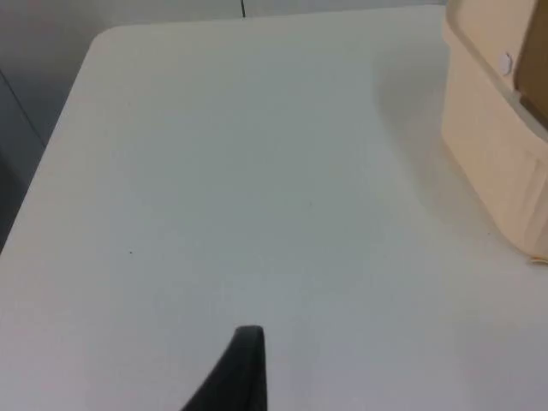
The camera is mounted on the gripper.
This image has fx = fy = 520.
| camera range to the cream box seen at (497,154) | 43.5 centimeters |
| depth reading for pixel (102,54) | 72.4 centimeters |
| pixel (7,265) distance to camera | 49.4 centimeters |
